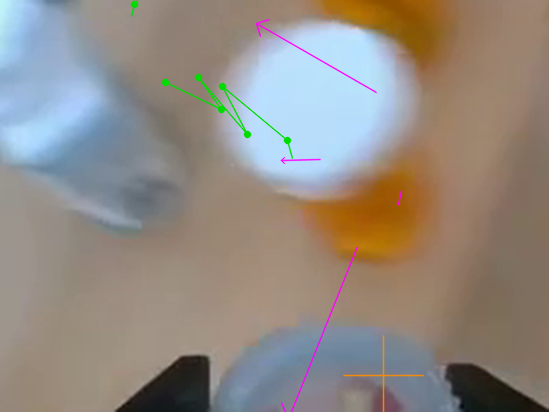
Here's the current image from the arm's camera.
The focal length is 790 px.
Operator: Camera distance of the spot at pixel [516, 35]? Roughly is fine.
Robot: 26 centimetres
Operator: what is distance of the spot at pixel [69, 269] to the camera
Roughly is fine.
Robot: 28 centimetres
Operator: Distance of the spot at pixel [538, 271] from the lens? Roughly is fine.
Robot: 38 centimetres
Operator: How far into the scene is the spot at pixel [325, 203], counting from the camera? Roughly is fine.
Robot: 21 centimetres
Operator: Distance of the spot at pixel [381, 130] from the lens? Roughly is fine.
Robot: 19 centimetres
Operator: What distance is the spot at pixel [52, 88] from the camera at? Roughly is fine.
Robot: 22 centimetres
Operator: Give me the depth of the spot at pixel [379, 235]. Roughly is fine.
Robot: 23 centimetres
